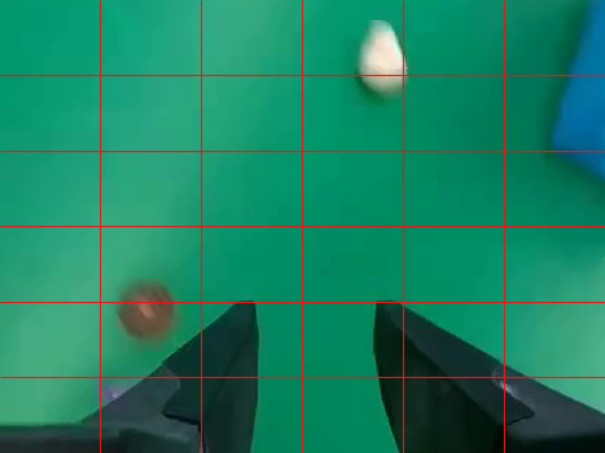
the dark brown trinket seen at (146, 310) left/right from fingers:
6 cm to the left
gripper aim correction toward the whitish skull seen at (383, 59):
5 cm to the right and 6 cm up
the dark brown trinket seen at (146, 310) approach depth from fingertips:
8 cm
